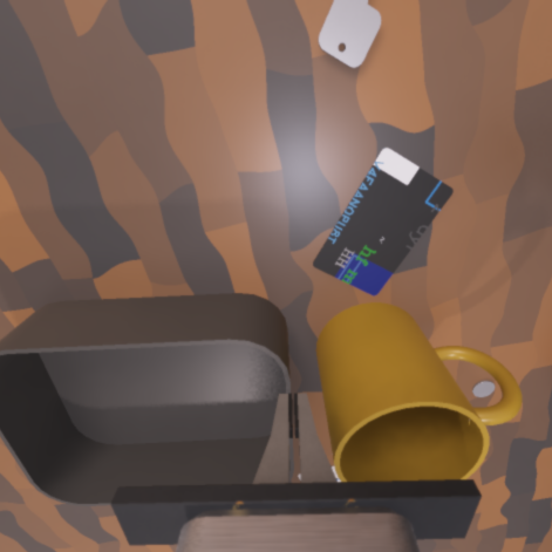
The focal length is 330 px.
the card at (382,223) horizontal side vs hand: Right
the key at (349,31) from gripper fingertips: 18.1 cm
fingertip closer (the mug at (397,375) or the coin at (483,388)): The mug
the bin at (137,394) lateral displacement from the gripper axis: 12.6 cm left
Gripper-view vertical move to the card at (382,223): Up
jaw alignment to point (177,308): 7.5 cm left / 0.3 cm up
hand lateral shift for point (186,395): 8.6 cm left
